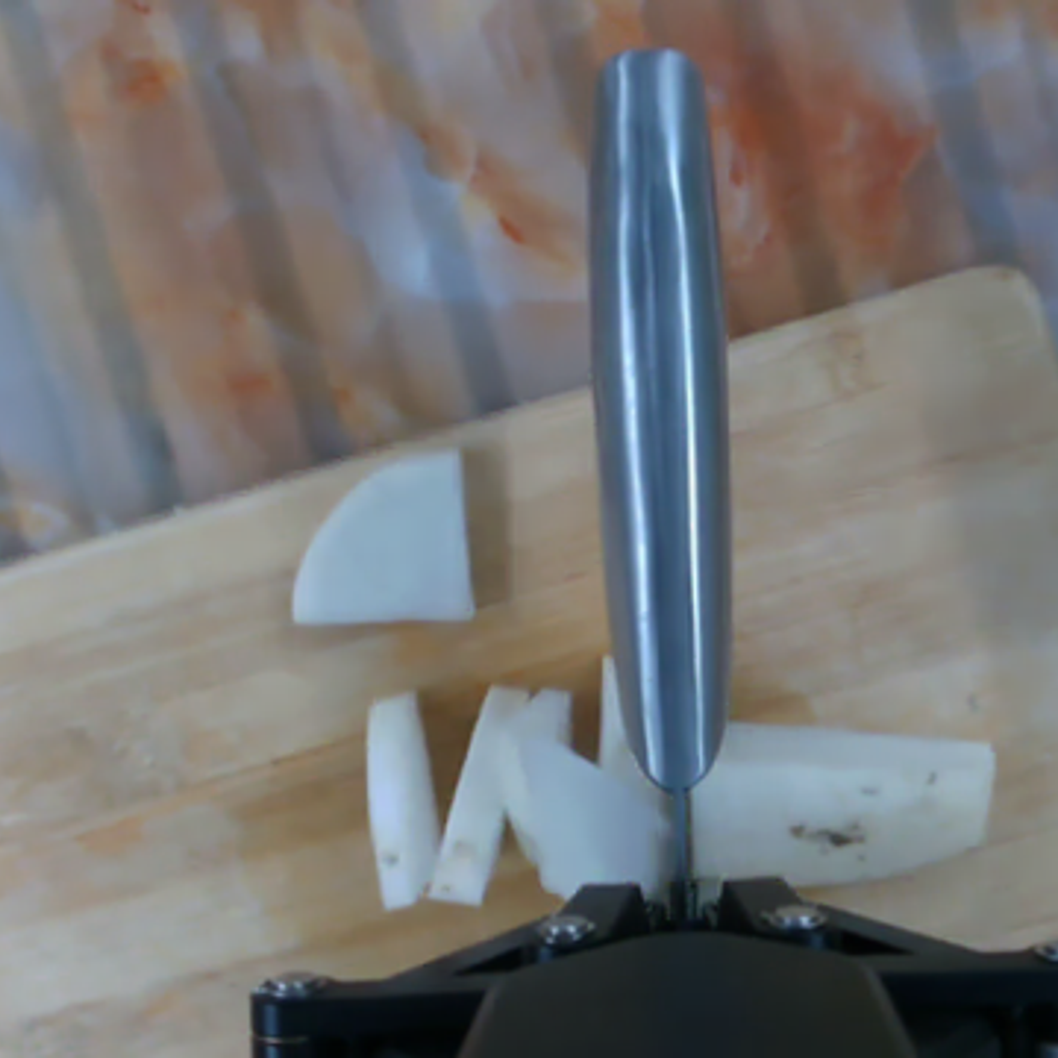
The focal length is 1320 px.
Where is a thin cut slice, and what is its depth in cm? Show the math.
Position in the image: (830, 806)
Opposite edges: (837, 883), (847, 733)
Size in pixels = √((847 − 837)² + (883 − 733)²) = 150 px
Actual size ≈ 3.2 cm
Depth = focal length × actual size / size in pixels = 1320 × 3.2 / 150 = 28.2 cm
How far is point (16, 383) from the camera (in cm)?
31.2
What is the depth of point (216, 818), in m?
0.298
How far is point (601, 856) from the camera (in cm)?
25.0
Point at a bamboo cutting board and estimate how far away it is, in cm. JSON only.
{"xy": [57, 827], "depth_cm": 30.0}
